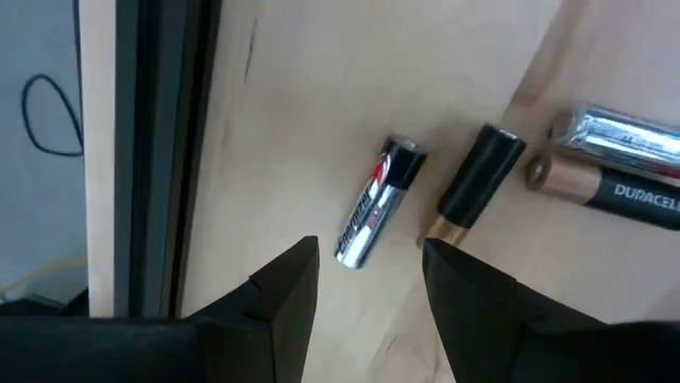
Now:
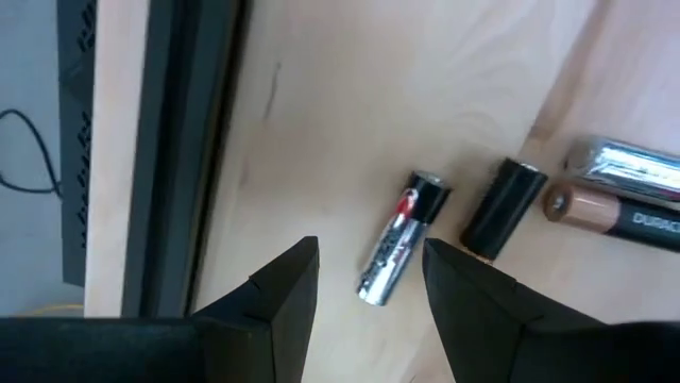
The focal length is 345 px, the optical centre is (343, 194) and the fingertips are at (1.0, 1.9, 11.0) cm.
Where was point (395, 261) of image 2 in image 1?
[371, 225]
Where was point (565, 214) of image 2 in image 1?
[544, 184]
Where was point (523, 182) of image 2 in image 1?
[501, 149]
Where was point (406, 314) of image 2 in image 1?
[383, 276]
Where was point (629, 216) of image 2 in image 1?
[610, 188]
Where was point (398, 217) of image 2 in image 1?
[374, 182]
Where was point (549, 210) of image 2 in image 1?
[531, 179]
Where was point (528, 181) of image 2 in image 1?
[506, 148]
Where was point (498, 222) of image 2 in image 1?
[476, 190]
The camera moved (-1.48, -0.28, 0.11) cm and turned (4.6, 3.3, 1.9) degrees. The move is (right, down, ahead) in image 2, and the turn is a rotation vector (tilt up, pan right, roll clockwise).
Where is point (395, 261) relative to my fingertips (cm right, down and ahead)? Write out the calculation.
Match in image 1: (371, 225)
Lens distortion: small
Without the rotation = (371, 225) rotated by (-4.6, -3.3, -1.9) degrees = (353, 252)
Disparity in x = 353 - 395 = -42 px
Pixels from centre = 353 - 343 = 10 px
Depth = (focal length * move right - pixels from centre * move ahead) / disparity = (345 * (-1.48) - 10 * 0.11) / (-42) = (-510.6 - 1.1) / (-42) = -511.7 / (-42) = 12.2 cm
Right of the camera = (x - centre x) * depth / focal length = (395 - 343) * 12.2 / 345 = 1.8 cm
Down from the camera = (y - centre y) * depth / focal length = (261 - 194) * 12.2 / 345 = 2.4 cm
Offset = (right, down, depth) - fingertips = (1.8, 2.4, 12.2) - (1.0, 1.9, 11.0) = (0.8, 0.5, 1.2) cm
Would the fingertips close on that exact spot? maybe
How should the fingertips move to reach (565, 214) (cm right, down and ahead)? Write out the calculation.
Match in image 1: (544, 184)
Lens distortion: small
Without the rotation = (544, 184) rotated by (-4.6, -3.3, -1.9) degrees = (518, 205)
Disparity in x = 518 - 565 = -47 px
Pixels from centre = 518 - 343 = 175 px
Depth = (focal length * move right - pixels from centre * move ahead) / disparity = (345 * (-1.48) - 175 * 0.11) / (-47) = (-510.6 - 19.25) / (-47) = -529.85 / (-47) = 11.3 cm
Right of the camera = (x - centre x) * depth / focal length = (565 - 343) * 11.3 / 345 = 7.3 cm
Down from the camera = (y - centre y) * depth / focal length = (214 - 194) * 11.3 / 345 = 0.7 cm
Offset = (right, down, depth) - fingertips = (7.3, 0.7, 11.3) - (1.0, 1.9, 11.0) = (6.3, -1.2, 0.3) cm
Would the fingertips close on that exact spot? no
